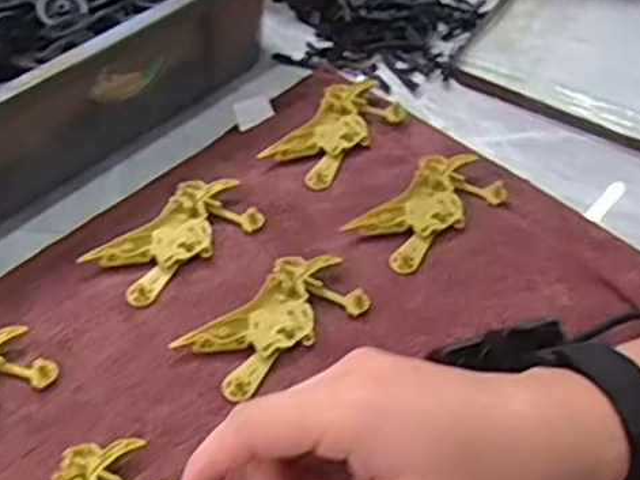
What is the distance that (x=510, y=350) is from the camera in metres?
0.317

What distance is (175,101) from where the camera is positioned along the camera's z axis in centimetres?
54.5

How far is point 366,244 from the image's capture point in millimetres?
477

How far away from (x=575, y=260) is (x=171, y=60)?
291 mm

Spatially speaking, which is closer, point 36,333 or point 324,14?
point 36,333

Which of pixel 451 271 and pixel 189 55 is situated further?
pixel 189 55

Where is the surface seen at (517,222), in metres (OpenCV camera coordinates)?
(0.126, -0.011, 0.497)

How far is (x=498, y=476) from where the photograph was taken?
25.4 centimetres

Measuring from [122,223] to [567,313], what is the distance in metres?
0.275

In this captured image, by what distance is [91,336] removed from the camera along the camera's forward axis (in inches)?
16.73

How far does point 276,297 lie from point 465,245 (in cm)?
12.7

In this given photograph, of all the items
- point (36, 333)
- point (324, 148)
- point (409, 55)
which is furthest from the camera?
point (409, 55)

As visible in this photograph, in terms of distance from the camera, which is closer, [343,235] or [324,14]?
[343,235]

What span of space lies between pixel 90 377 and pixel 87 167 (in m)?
0.166

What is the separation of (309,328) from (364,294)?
0.040 metres

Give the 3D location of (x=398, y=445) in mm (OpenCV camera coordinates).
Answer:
(25, 65, 246)

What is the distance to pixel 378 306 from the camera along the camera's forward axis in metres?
0.446

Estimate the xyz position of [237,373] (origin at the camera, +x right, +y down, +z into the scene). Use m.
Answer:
(-0.045, 0.072, 0.411)

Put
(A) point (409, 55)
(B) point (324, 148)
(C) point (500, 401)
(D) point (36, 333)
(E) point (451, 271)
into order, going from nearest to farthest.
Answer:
1. (C) point (500, 401)
2. (D) point (36, 333)
3. (E) point (451, 271)
4. (B) point (324, 148)
5. (A) point (409, 55)

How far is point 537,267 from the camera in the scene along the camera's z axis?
0.475 meters

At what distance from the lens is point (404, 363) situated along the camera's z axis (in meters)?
0.272

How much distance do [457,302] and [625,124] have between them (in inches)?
8.56

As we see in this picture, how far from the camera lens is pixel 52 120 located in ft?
1.533
